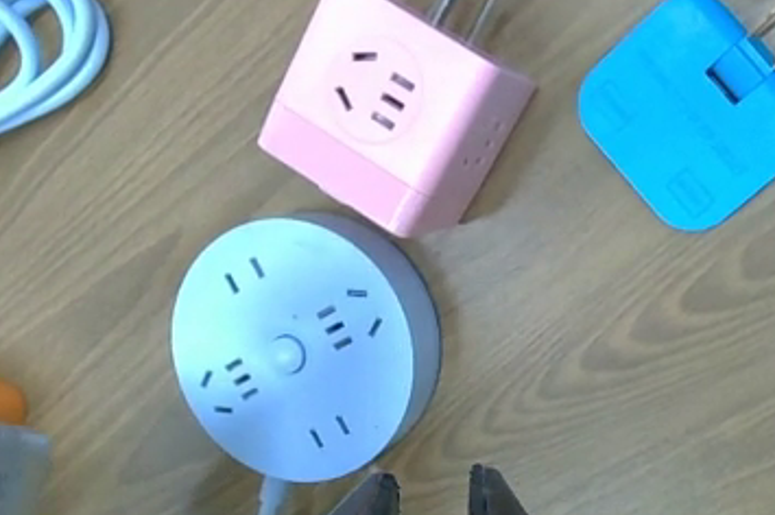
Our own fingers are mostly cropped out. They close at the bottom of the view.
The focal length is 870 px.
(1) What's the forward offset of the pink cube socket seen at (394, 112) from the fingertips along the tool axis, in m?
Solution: 0.144m.
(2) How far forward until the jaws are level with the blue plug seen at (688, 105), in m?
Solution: 0.159m.
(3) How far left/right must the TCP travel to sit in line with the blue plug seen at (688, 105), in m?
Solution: Right: 0.078m.
